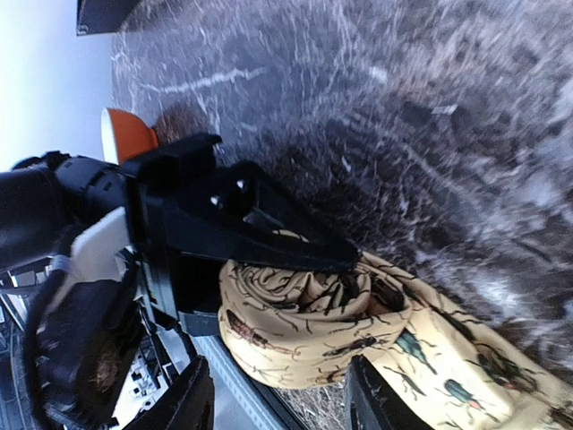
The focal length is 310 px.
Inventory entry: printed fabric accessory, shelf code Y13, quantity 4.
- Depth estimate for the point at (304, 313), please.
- ~10.6 cm
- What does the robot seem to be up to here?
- It seems to be rolling up or handling a strip of printed fabric.
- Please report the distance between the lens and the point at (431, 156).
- ~9.6 cm
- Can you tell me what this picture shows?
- A black robotic gripper is holding a rolled-up piece of cream fabric printed with insects over a dark, marbled surface, with an orange and white object behind it.
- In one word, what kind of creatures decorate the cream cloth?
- Insects
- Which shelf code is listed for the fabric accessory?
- Shelf code Y13
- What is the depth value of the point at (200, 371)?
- ~8.2 cm
